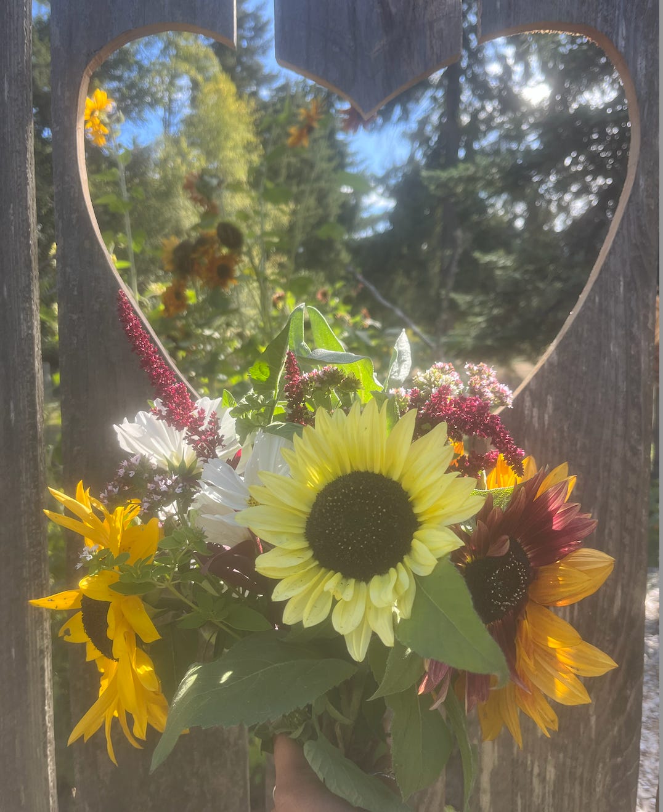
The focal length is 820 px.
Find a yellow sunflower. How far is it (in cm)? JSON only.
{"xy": [110, 618], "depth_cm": 50.1}
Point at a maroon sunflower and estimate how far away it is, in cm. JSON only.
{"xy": [519, 599], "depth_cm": 49.6}
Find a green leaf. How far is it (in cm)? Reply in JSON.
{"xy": [249, 687], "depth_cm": 47.2}
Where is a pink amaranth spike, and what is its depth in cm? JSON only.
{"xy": [168, 387], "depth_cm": 54.6}
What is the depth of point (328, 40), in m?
0.688
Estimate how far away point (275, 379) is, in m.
0.539
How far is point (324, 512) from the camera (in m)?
0.467
